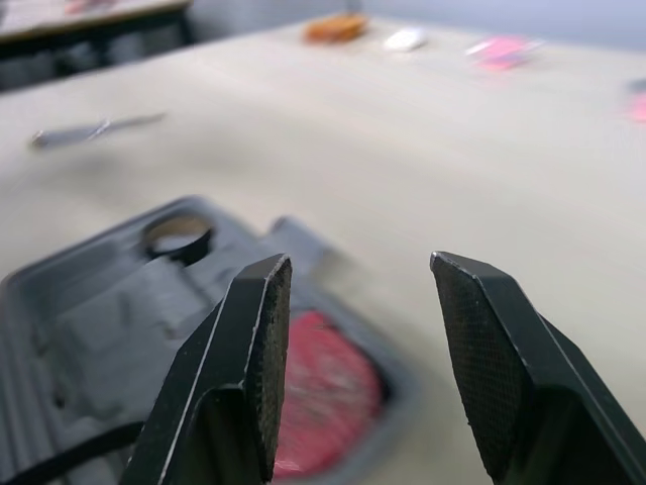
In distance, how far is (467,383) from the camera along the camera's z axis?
0.077m

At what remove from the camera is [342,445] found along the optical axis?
0.142 m

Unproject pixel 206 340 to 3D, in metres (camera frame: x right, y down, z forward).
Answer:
(-0.020, 0.017, 0.067)

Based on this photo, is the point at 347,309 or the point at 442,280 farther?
the point at 347,309

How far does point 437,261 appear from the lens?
0.100m

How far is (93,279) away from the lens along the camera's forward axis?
228mm

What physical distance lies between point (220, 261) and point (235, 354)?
177 mm

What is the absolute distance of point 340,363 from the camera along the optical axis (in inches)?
6.55

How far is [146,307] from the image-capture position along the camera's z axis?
212 mm

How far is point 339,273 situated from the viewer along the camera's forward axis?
0.763ft

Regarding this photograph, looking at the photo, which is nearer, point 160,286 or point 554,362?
point 554,362

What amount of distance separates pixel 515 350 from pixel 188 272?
19.8 centimetres

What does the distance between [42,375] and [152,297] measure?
60mm

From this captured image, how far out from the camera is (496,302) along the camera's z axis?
0.224 ft

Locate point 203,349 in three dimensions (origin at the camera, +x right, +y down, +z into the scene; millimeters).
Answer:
(-20, 18, 64)

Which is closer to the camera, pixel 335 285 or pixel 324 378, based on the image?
pixel 324 378

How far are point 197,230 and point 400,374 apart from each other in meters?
0.149

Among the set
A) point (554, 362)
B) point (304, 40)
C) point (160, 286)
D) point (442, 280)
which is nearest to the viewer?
point (554, 362)

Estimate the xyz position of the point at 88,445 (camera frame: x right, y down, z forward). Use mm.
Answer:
(-89, 77, 147)

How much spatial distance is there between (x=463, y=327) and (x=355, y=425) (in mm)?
86

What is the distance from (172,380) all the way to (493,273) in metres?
0.061

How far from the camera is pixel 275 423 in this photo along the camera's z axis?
2.83 inches

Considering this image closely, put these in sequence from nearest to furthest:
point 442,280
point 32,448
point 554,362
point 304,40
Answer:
point 554,362 → point 442,280 → point 32,448 → point 304,40
